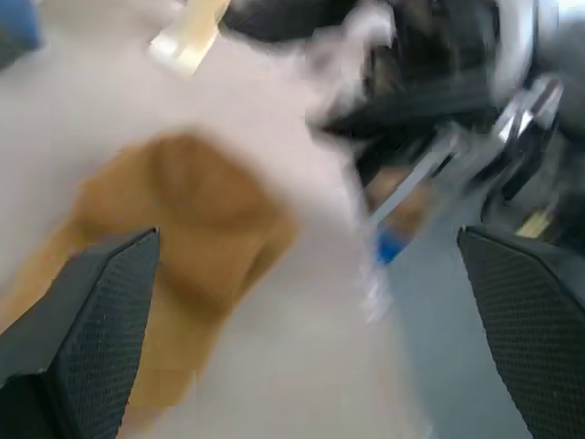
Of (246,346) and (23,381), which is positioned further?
(246,346)

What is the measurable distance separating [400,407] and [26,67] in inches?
10.48

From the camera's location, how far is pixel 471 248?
0.098m

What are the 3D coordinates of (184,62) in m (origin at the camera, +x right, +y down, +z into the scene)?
(-0.093, -0.135, 0.378)

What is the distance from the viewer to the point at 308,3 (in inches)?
8.00

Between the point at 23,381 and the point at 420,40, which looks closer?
the point at 23,381

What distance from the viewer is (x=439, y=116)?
0.566ft

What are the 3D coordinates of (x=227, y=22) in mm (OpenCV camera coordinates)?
(-29, -88, 195)

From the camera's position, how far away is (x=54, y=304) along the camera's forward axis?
6.4 cm

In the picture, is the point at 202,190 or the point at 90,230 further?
the point at 202,190

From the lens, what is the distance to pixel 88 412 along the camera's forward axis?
0.063m

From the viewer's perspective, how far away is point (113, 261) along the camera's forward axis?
7.5 cm

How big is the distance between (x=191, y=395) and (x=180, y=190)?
0.094 meters

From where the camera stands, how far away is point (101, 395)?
0.068 metres

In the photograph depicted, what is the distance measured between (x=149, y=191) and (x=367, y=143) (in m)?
0.097

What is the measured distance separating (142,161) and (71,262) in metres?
0.134

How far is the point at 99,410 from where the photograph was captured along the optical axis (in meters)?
0.067

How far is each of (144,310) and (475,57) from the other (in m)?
0.163

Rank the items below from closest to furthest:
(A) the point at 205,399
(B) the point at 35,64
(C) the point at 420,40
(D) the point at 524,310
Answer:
1. (D) the point at 524,310
2. (A) the point at 205,399
3. (C) the point at 420,40
4. (B) the point at 35,64

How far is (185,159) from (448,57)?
0.125 meters

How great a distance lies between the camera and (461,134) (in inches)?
7.42

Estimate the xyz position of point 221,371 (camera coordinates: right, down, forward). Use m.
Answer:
(-0.026, 0.056, 0.166)

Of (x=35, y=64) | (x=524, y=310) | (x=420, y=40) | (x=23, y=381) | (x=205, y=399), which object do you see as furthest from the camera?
(x=35, y=64)
